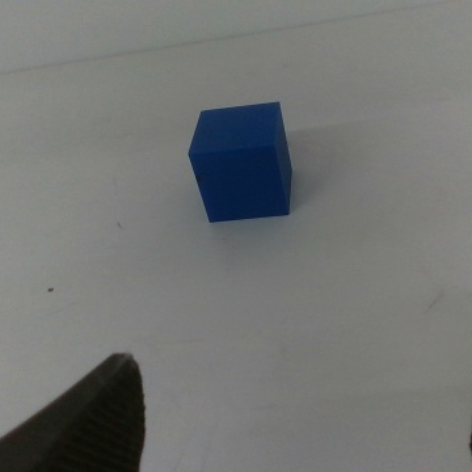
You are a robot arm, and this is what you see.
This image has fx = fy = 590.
Quick sanity check: is the blue cube closer than 50 cm to the end effector tips? -> Yes.
